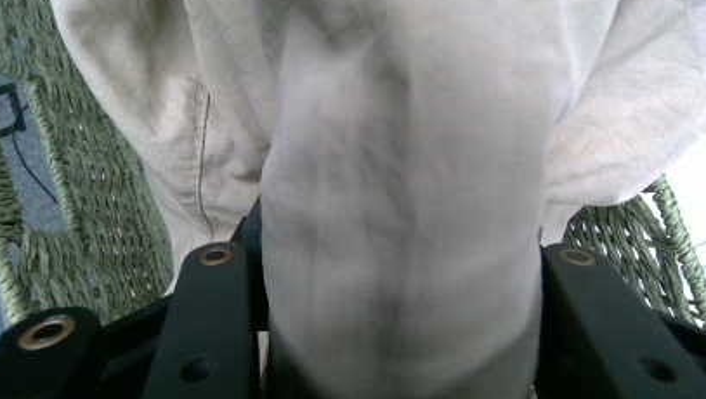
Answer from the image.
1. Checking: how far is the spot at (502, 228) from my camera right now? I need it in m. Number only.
0.062
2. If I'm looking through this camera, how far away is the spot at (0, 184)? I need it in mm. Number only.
154
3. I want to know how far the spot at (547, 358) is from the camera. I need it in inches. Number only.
2.7
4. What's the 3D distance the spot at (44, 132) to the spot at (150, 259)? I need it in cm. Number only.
10.0
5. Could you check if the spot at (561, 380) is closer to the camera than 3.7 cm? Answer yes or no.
no
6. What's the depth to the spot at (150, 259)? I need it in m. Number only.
0.256
